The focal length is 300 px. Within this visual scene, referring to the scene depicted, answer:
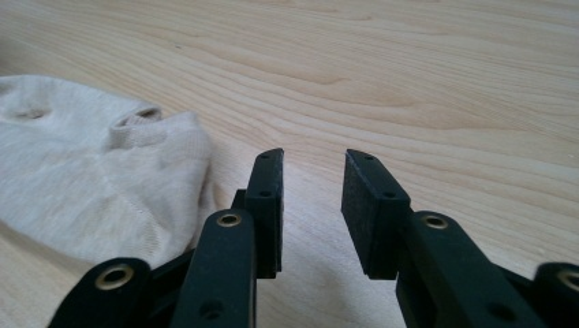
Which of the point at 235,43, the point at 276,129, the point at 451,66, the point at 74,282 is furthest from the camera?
the point at 235,43

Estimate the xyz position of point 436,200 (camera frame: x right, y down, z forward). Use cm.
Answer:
(7.0, 1.7, 14.1)

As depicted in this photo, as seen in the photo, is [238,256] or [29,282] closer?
[238,256]

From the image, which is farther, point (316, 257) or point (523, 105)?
point (523, 105)

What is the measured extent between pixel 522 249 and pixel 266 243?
0.117 m

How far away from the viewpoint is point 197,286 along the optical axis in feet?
0.167

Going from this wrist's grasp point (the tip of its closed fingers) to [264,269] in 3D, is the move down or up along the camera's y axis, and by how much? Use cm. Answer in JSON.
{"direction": "down", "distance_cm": 2.1}

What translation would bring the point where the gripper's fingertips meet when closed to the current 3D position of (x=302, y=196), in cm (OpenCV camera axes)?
(-0.2, 0.9, 3.3)

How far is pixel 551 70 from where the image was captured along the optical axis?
205 mm

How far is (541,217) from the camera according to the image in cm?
13.4

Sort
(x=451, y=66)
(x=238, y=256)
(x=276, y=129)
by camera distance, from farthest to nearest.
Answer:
1. (x=451, y=66)
2. (x=276, y=129)
3. (x=238, y=256)

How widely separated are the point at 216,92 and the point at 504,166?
0.175 meters

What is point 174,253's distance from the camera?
0.124 metres

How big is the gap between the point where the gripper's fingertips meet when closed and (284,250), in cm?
3.6

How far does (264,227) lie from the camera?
73mm

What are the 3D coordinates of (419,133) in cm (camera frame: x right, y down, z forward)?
(7.5, -1.7, 17.0)

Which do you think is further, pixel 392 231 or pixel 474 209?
pixel 474 209

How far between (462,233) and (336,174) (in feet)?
0.291

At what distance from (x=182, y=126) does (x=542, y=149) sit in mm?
189

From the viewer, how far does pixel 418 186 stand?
14.6cm

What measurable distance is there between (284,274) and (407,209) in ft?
0.218

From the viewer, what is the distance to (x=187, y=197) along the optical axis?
13.0 centimetres

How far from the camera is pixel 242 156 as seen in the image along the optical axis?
16.2 centimetres

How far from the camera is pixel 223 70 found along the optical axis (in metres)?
0.216

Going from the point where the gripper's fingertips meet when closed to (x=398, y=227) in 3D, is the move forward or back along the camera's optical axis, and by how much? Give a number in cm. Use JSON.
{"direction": "back", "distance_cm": 3.8}

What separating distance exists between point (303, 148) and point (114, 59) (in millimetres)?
176

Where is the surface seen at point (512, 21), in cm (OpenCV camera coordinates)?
(19.2, -12.2, 25.2)
